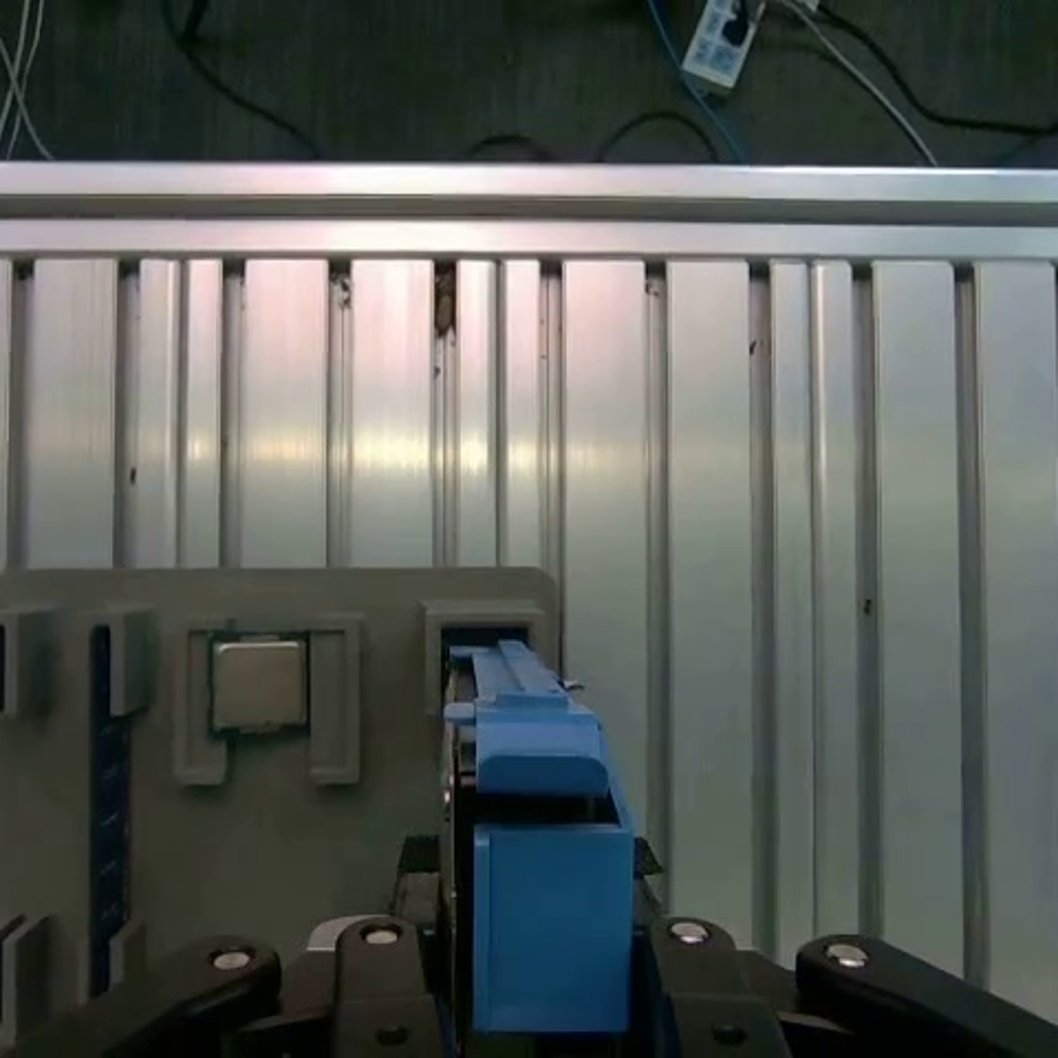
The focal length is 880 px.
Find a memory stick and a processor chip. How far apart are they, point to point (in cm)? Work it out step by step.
Memory stick: at (100, 796), depth ≈ 29.4 cm
Processor chip: at (261, 686), depth ≈ 30.7 cm
Difference across the image ≈ 6.3 cm
Depth difference = 30.7 - 29.4 = 1.3 cm
Distance = sqrt(difference across the image^2 + depth difference^2) = sqrt(6.3^2 + 1.3^2) = 6.4 cm
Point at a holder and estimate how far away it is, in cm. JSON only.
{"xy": [311, 880], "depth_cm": 31.4}
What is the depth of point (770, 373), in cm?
33.7
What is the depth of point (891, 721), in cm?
32.8
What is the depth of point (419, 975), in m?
0.100
